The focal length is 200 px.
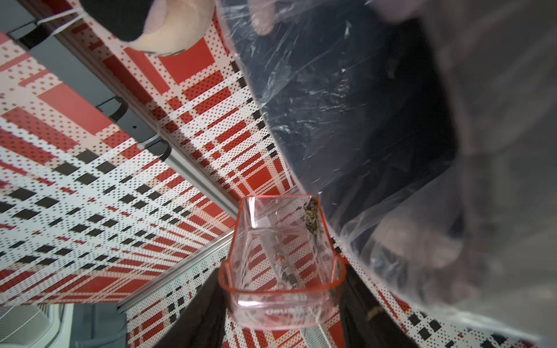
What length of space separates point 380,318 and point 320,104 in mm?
206

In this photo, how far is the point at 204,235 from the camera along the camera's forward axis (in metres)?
0.641

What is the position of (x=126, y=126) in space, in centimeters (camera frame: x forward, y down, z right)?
(27.6, -5.9, -21.8)

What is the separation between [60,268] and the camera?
42.1 centimetres

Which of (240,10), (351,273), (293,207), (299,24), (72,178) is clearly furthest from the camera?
(72,178)

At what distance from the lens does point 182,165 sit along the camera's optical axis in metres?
0.374

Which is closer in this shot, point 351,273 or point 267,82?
point 351,273

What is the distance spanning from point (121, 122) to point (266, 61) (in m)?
0.220

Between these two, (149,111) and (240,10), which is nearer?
(240,10)

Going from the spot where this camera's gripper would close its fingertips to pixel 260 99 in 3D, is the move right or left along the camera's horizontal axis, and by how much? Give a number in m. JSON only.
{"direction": "left", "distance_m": 0.023}

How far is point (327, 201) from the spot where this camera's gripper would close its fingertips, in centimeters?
13.3

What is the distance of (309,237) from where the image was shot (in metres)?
0.118

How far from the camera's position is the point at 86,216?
0.373 metres

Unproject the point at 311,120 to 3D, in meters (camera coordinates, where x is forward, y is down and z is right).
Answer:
(0.237, -0.058, 0.038)

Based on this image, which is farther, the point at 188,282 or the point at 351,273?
the point at 188,282

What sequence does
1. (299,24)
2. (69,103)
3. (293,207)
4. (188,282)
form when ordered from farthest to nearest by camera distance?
(188,282) → (69,103) → (299,24) → (293,207)

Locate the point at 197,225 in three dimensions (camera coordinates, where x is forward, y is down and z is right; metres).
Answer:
(0.579, 0.150, -0.248)

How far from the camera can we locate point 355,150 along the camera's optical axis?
22.0cm

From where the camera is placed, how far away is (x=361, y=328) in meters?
0.068

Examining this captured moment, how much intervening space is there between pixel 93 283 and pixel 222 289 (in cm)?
67.1

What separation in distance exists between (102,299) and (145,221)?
13.61 inches

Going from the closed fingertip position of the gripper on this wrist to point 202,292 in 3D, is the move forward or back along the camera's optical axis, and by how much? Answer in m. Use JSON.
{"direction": "back", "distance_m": 0.019}

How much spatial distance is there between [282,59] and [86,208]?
0.434 m

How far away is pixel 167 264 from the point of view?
64.3cm

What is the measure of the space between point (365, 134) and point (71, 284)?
2.345ft

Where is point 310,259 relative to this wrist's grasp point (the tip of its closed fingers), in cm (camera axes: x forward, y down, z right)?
(1.5, -0.4, 1.7)

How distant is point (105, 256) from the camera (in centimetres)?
46.8
